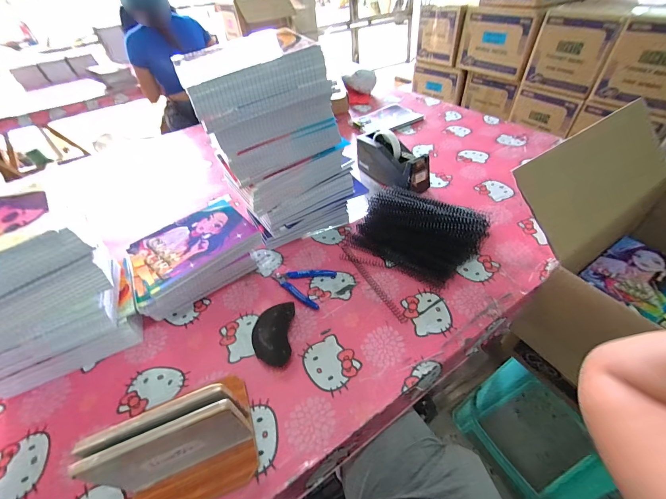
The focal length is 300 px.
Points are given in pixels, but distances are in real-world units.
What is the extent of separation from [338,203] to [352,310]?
253mm

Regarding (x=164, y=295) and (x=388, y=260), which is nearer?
(x=164, y=295)

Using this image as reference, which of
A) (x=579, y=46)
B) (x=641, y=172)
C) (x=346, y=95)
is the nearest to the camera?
(x=641, y=172)

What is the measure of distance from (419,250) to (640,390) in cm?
33.9

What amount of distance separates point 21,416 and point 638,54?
2.016m

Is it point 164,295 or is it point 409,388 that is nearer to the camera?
point 409,388

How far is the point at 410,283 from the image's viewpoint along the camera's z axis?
53.7 centimetres

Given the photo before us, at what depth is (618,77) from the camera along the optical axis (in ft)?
3.931

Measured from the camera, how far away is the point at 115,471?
0.359 metres

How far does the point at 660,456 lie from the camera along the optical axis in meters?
0.216

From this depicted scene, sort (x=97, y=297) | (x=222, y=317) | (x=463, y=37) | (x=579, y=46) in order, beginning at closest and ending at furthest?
(x=97, y=297) → (x=222, y=317) → (x=579, y=46) → (x=463, y=37)

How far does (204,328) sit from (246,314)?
0.240ft

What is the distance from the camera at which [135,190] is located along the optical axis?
1.785 meters

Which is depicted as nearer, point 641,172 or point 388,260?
point 388,260

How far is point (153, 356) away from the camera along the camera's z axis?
1.604ft

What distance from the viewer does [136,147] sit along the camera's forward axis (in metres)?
2.055

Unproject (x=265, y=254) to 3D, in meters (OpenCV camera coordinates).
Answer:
(-0.141, 0.011, 0.623)

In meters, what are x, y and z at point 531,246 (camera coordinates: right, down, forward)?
(0.379, -0.006, 0.567)

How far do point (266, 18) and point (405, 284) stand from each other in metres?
2.008

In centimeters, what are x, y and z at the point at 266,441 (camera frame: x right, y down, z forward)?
(-8.7, 25.0, 38.7)

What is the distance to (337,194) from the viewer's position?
2.106ft

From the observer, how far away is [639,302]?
60.7 cm

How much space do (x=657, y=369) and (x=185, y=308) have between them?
24.36 inches
